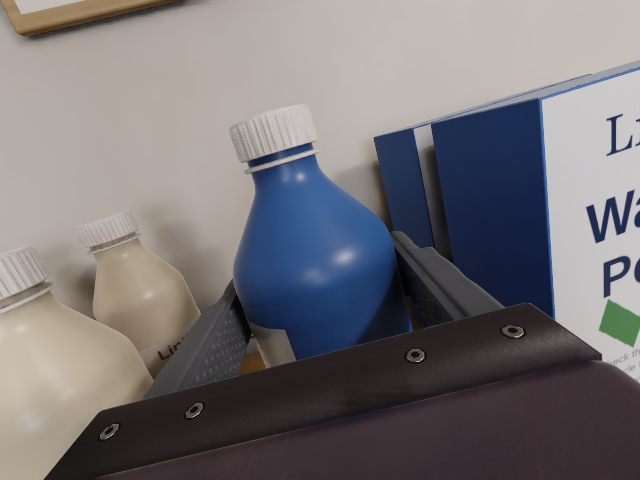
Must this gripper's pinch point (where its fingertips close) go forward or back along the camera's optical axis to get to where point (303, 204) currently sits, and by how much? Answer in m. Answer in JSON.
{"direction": "back", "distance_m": 0.057}

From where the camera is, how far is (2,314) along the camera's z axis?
0.121 meters

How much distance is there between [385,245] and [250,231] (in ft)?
0.200

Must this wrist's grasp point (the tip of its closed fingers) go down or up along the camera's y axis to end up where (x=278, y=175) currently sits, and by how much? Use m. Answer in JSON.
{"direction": "up", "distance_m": 0.047}

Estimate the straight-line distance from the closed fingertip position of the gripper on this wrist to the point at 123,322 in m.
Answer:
0.152

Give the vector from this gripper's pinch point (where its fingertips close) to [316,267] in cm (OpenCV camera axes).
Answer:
(-0.2, -0.8, -6.7)

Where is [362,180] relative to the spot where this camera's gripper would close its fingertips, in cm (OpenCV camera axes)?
(5.1, -9.0, 17.6)

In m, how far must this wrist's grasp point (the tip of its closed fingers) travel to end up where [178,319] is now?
0.132

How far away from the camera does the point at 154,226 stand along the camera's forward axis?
0.329m

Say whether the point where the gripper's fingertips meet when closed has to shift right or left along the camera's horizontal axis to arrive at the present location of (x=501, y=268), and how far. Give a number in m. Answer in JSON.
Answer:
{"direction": "right", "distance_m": 0.105}

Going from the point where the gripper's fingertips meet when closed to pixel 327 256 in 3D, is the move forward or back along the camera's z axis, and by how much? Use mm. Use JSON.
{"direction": "back", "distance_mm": 65}

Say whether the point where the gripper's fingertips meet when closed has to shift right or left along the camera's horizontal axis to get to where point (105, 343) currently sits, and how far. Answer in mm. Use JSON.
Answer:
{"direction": "left", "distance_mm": 104}

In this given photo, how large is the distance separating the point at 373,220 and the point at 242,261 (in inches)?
2.46

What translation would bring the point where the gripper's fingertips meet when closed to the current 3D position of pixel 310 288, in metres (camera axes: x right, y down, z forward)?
(-0.004, 0.000, -0.067)

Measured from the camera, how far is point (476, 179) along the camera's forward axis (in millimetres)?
170

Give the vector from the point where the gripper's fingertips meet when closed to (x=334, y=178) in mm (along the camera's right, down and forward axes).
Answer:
(17, -91, 169)

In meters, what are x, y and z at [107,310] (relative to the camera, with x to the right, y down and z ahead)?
(-0.153, 0.051, 0.216)

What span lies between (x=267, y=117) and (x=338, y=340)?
0.313 feet

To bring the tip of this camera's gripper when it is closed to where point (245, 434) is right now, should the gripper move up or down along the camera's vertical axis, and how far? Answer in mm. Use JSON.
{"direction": "down", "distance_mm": 18}

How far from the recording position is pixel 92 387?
13.0 centimetres
